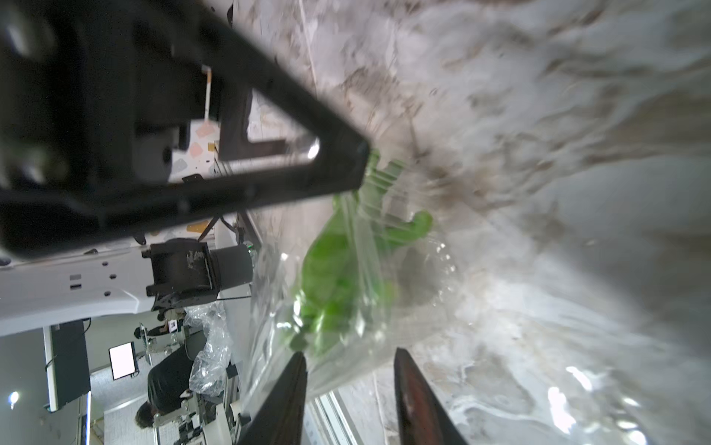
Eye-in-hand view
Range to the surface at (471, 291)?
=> 0.144 m
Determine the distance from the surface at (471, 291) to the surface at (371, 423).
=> 0.173 m
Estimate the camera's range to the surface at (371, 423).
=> 0.234 m
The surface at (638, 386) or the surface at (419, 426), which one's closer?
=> the surface at (419, 426)
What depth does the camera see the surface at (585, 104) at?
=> 0.099 m
